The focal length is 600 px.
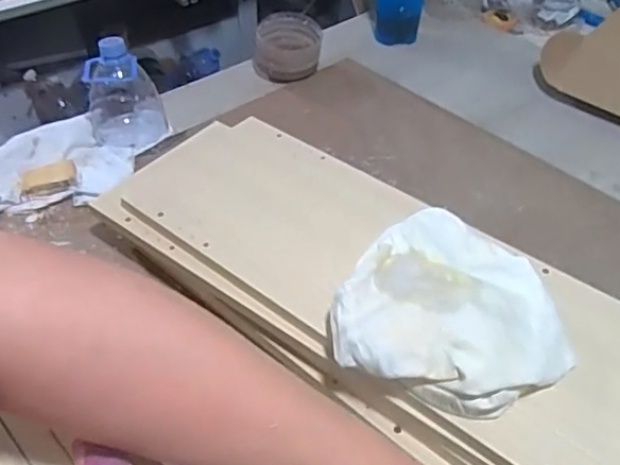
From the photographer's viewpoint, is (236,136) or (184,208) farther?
(236,136)

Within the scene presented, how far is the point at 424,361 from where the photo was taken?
44.0 cm

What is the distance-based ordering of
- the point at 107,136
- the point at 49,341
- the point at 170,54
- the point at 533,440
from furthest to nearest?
the point at 170,54 > the point at 107,136 > the point at 533,440 > the point at 49,341

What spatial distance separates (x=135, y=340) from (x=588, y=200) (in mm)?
648

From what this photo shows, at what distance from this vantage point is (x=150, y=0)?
1605 mm

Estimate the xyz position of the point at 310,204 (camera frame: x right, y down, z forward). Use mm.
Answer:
(0, -29, 616)

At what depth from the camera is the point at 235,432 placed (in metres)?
0.25

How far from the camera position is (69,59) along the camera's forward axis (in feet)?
5.77

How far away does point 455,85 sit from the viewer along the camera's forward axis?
0.95 metres

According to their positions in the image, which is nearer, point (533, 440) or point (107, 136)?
point (533, 440)

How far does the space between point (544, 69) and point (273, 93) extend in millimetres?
417

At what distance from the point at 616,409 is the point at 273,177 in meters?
0.38

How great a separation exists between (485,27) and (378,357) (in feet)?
2.79

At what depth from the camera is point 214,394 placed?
9.69 inches

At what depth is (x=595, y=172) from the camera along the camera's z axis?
80.2 centimetres

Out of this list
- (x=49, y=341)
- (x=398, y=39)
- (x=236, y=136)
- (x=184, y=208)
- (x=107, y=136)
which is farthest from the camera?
(x=398, y=39)

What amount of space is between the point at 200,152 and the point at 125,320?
46.2 centimetres

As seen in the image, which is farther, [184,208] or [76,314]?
[184,208]

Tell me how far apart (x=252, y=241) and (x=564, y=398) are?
0.975ft

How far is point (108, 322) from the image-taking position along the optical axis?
236 mm

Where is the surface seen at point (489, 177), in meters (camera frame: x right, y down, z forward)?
(0.227, -0.069, 0.768)

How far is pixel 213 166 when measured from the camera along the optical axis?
65.8 centimetres

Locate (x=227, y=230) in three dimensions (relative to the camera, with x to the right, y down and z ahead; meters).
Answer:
(-0.081, -0.002, 0.586)
